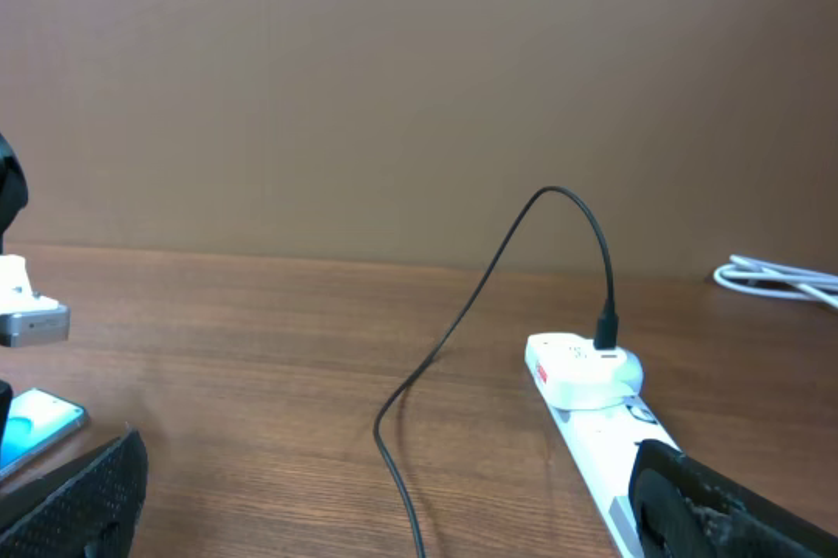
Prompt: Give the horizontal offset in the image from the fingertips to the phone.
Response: left 25.4 cm

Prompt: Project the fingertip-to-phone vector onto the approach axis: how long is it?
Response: 21.8 cm

